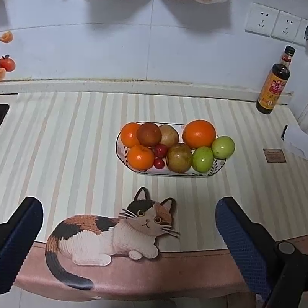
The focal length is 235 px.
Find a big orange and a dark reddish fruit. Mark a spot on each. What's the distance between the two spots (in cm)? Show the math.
Big orange: pixel (198, 134), depth ~ 53.3 cm
Dark reddish fruit: pixel (148, 134), depth ~ 50.5 cm
Offset in the image plane ~ 12.1 cm
Depth offset = 53.3 - 50.5 = 2.8 cm
Distance = sqrt(offset in the image plane**2 + depth offset**2) = sqrt(12.1**2 + 2.8**2) = 12.4 cm
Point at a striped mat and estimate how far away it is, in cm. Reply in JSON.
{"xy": [58, 140], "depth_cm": 60.0}
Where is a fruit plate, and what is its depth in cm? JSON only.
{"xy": [216, 167], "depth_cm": 52.9}
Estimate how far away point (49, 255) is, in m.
0.409
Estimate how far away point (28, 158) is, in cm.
56.1
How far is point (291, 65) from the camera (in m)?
0.613
